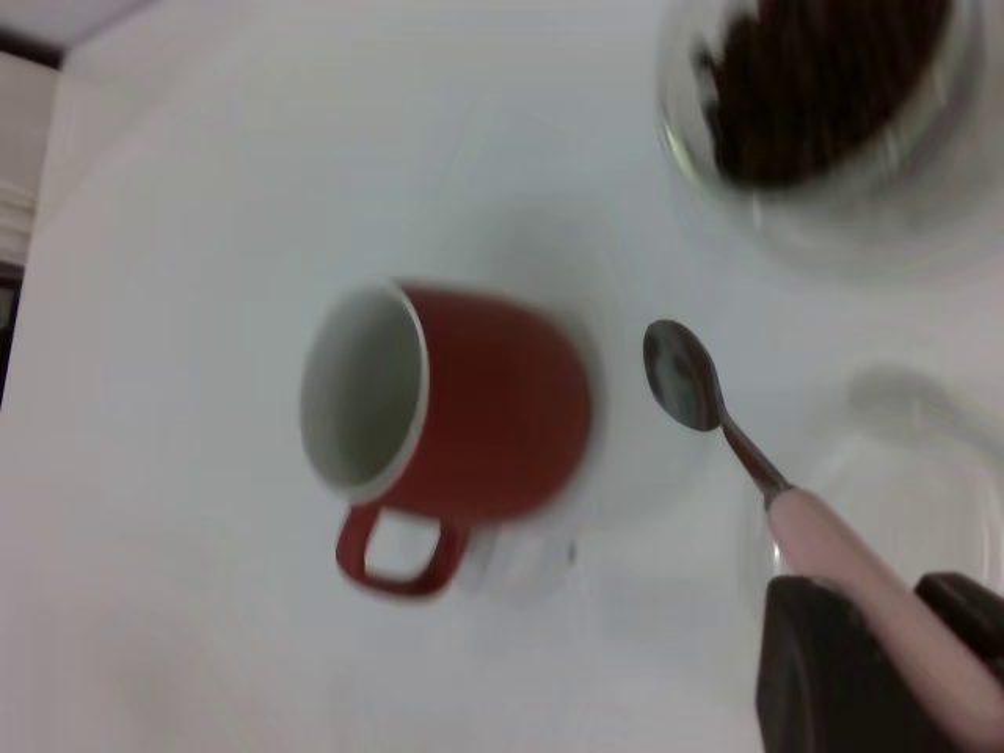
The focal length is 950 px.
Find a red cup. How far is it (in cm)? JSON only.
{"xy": [444, 400], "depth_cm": 31.9}
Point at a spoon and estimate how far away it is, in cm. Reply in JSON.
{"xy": [953, 686], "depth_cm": 11.5}
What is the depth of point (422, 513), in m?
0.348
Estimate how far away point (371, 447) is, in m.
0.373
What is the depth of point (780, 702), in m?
0.118
